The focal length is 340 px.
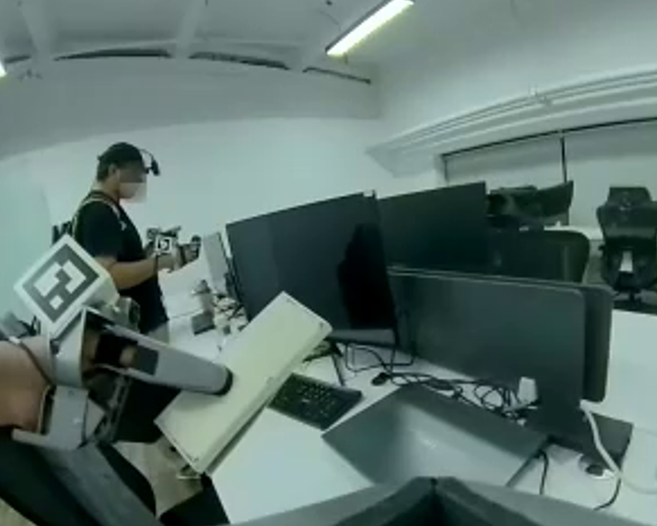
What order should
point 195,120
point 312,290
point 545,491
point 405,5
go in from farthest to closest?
point 195,120, point 405,5, point 312,290, point 545,491

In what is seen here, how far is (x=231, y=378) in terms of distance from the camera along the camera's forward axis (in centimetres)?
28.7

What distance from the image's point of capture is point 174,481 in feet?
5.70

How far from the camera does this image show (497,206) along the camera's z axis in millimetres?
2674

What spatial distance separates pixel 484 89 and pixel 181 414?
424.4 centimetres

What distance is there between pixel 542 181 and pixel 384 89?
111.54 inches

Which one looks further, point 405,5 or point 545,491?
point 405,5

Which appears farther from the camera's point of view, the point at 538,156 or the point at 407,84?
the point at 407,84

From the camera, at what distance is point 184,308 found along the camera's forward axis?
8.480ft

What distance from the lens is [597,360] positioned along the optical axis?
0.46 meters

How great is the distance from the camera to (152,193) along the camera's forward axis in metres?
3.80

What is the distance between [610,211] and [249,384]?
2.87m

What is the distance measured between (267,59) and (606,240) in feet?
15.17

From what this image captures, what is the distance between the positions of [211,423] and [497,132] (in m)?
4.24

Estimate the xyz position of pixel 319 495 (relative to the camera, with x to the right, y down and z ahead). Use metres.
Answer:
(-0.035, 0.385, 0.503)

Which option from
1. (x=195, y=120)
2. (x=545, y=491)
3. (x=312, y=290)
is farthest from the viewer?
(x=195, y=120)

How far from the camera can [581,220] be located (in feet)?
9.97

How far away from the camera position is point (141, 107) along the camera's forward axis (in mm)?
3785

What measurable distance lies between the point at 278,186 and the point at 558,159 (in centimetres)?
337.5

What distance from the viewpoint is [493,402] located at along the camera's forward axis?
23.80 inches

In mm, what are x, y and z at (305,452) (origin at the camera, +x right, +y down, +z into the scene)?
(-61, 375, 633)

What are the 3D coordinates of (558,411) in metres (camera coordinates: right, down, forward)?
(0.411, 0.272, 0.484)

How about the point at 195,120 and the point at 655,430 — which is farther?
the point at 195,120
